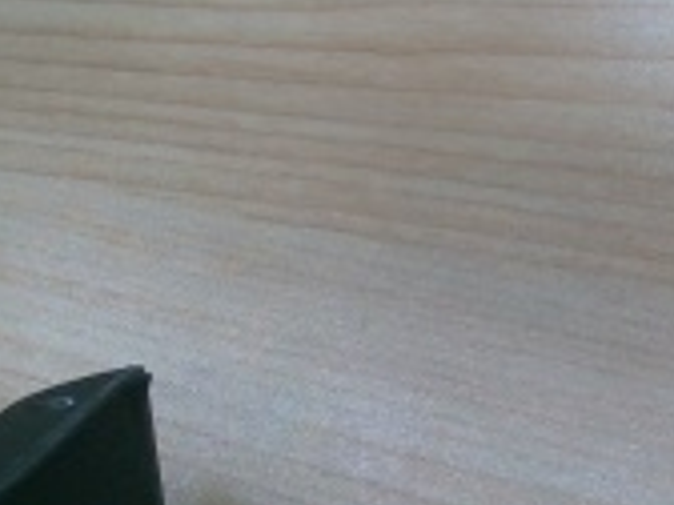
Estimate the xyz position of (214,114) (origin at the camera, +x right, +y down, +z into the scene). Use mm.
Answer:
(-17, -19, 133)

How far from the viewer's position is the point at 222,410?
107 millimetres

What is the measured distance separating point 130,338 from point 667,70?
83 mm

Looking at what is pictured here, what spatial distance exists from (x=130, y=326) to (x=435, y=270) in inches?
1.52

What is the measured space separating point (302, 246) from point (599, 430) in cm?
4.6

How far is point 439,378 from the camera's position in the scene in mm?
104

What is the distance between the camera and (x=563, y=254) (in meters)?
0.11

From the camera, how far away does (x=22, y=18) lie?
0.15 metres

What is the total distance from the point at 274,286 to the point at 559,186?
0.04m

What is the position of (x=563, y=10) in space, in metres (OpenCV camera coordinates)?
(0.035, -0.037, 0.134)

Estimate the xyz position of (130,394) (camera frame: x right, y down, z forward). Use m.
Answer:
(-0.018, 0.013, 0.083)

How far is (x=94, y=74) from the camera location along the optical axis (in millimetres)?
141

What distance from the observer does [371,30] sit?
137 mm

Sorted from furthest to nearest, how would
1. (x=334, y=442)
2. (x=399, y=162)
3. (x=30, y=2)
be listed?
(x=30, y=2) > (x=399, y=162) > (x=334, y=442)

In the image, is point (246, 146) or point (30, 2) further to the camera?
point (30, 2)

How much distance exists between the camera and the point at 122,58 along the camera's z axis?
0.465ft

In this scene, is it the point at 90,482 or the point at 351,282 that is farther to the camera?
the point at 351,282

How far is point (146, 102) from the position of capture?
136mm

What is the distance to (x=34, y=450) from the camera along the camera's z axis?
0.07 meters

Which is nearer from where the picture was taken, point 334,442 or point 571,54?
point 334,442

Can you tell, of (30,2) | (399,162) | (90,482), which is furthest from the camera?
(30,2)

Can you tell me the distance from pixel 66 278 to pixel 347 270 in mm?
36
